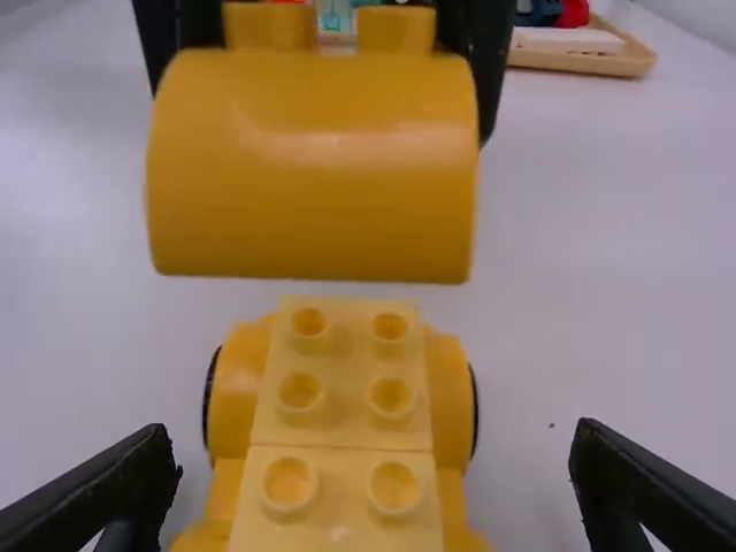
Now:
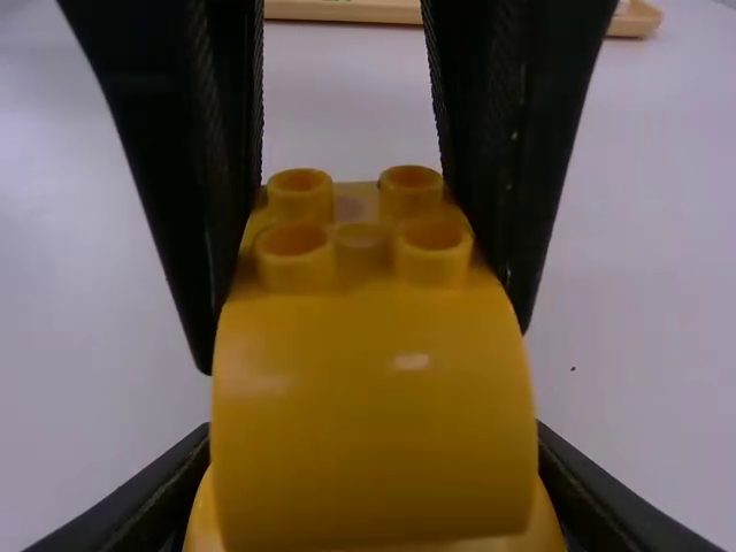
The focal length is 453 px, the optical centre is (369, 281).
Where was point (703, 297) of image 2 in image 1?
[680, 343]
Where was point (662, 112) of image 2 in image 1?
[649, 150]
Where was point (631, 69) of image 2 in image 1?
[621, 106]
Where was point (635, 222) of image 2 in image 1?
[618, 264]
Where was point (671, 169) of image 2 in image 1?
[655, 210]
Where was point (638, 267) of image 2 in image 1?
[619, 310]
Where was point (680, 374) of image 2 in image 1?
[654, 422]
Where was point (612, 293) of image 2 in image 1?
[591, 337]
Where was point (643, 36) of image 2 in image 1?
[637, 76]
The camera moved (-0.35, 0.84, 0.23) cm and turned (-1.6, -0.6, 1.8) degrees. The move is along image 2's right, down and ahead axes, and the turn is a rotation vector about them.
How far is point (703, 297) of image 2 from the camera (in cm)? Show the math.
Same point in image 1: (680, 343)
Lens distortion: small
Without the rotation = (680, 343) rotated by (1.6, 0.6, -1.8) degrees = (688, 321)
Disparity in y = 321 - 297 = 24 px
Pixels from centre = 321 - 281 = 40 px
Depth = (focal length × move down - pixels from centre × move ahead) / disparity = (453 × 0.84 - 40 × 0.23) / 24 = (380.52 - 9.2) / 24 = 371.32 / 24 = 15.5 cm
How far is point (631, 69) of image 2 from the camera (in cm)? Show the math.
Same point in image 1: (621, 106)
Lens distortion: small
Without the rotation = (621, 106) rotated by (1.6, 0.6, -1.8) degrees = (624, 82)
Disparity in y = 82 - 69 = 13 px
Pixels from centre = 82 - 281 = -199 px
Depth = (focal length × move down - pixels from centre × move ahead) / disparity = (453 × 0.84 - (-199) × 0.23) / 13 = (380.52 - (-45.77)) / 13 = 426.29 / 13 = 32.8 cm
